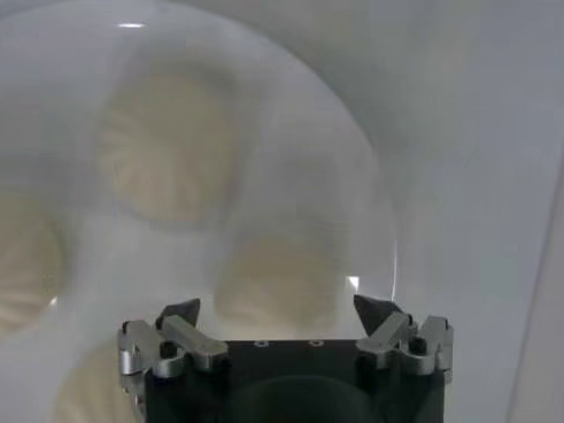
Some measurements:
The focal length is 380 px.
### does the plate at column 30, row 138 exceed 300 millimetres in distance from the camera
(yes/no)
no

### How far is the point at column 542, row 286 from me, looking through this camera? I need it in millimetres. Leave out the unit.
326

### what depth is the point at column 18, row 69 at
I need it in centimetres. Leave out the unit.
19.1

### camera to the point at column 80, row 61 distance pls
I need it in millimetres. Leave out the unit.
200

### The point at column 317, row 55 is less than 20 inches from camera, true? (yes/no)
yes

